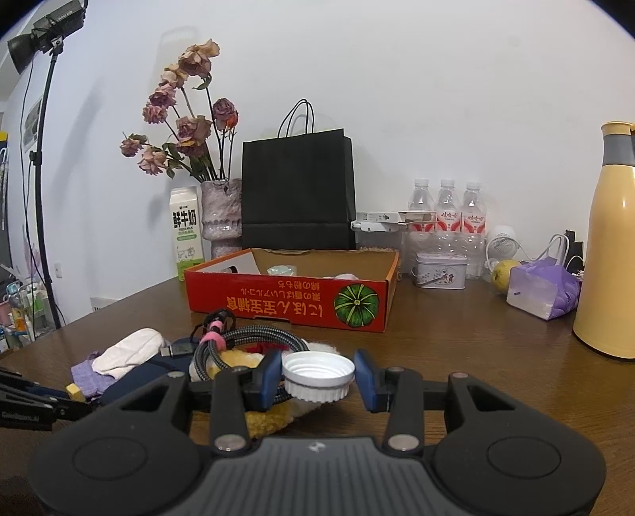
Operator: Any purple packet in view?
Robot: Yes
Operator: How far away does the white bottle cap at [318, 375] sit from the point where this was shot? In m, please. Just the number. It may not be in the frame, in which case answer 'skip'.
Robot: 0.120
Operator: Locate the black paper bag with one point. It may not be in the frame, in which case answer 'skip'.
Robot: [298, 194]
